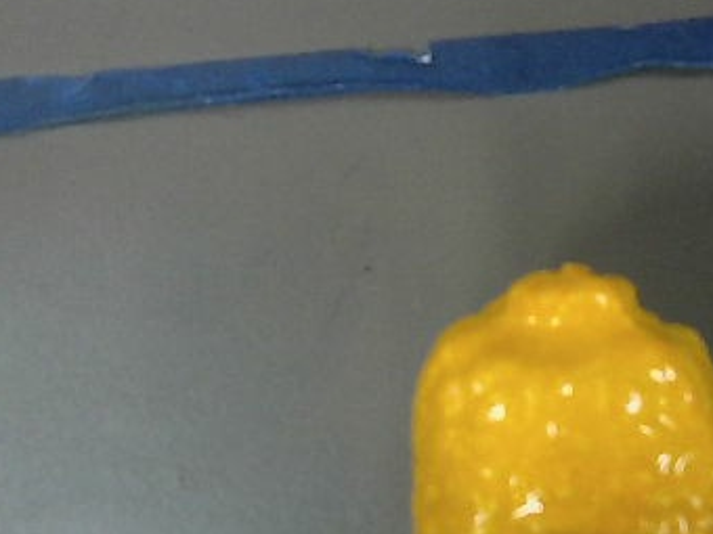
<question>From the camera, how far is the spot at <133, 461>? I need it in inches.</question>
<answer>7 inches</answer>
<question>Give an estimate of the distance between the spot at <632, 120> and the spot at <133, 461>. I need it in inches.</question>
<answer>4 inches</answer>
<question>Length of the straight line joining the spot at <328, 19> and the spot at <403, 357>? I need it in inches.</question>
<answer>2 inches</answer>
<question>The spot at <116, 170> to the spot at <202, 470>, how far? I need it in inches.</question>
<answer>2 inches</answer>
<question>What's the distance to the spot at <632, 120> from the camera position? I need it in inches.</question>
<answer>6 inches</answer>
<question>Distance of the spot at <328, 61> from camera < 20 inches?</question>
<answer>Yes</answer>
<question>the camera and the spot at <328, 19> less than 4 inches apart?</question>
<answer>No</answer>
